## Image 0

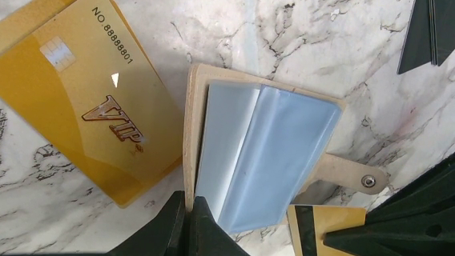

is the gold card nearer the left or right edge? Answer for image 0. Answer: left
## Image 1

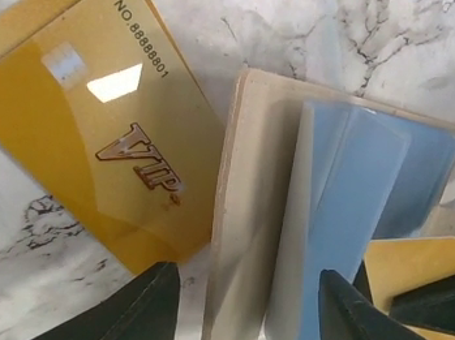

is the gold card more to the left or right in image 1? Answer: left
